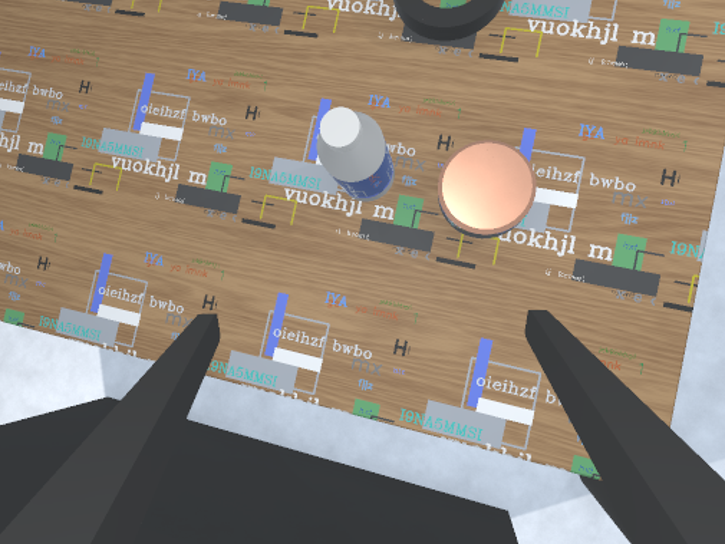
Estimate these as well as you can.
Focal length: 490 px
**What's the distance to the bottle at (355, 154) from the camera position, in cm? Reply in plain English.**
The range from the camera to the bottle at (355, 154) is 37.8 cm.

**Distance of point (544, 517) relative to point (577, 316), in cm? Reply in plain English.**
The distance from point (577, 316) to point (544, 517) is 79.2 cm.

**Quick one: depth of the can at (485, 188), in cm? Reply in plain English.**
The z-distance from the camera to the can at (485, 188) is 43.3 cm.

**In this image, which is closer: point (577, 316) or point (544, 517)? Reply in plain English.**
Between point (577, 316) and point (544, 517), the one more in the foreground is point (577, 316).

**distance the bottle at (355, 154) and the can at (485, 188)
[cm] Reply in plain English.**
Measured point to point, the bottle at (355, 154) and the can at (485, 188) are 12.8 cm apart.

**From this vantage point, how far off is point (510, 383), in cm? Reply in plain English.**
From where the picture was taken, point (510, 383) is about 45.2 cm away.

**depth from camera for point (160, 346)
[cm] Reply in plain English.**
Point (160, 346) appears at a camera distance of 51.1 cm.

